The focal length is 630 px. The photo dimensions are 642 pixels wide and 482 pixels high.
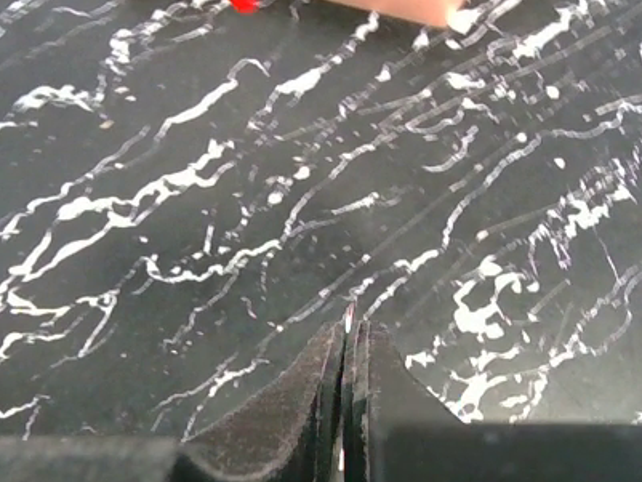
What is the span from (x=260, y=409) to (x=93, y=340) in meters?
0.295

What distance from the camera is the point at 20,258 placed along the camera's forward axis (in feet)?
1.312

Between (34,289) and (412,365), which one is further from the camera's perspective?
(34,289)

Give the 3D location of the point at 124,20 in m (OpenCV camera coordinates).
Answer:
(-0.142, -0.160, 0.476)

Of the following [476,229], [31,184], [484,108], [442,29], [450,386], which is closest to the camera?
[450,386]

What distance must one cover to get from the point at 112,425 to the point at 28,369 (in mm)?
66

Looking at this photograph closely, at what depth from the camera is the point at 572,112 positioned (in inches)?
13.71

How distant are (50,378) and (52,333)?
27 millimetres

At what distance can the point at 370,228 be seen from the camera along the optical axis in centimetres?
34.8

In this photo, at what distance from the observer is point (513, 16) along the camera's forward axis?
39.0 centimetres

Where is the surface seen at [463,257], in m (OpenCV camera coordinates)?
(0.075, 0.008, 0.326)

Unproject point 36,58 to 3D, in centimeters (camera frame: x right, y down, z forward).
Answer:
(-20.5, -13.2, 48.0)

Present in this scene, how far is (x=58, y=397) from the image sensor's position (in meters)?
0.350

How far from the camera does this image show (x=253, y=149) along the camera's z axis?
1.288 ft

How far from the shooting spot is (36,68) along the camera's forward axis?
475 millimetres

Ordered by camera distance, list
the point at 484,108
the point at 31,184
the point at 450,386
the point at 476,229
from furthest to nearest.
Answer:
the point at 31,184, the point at 484,108, the point at 476,229, the point at 450,386

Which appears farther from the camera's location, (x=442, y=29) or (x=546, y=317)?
(x=442, y=29)

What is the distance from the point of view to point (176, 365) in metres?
0.340

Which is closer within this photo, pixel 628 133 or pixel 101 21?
pixel 628 133

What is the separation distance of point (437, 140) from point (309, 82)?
9.6 cm

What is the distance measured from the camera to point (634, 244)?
0.305m

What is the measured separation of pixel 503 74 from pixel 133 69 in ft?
0.822

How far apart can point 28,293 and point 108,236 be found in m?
0.057
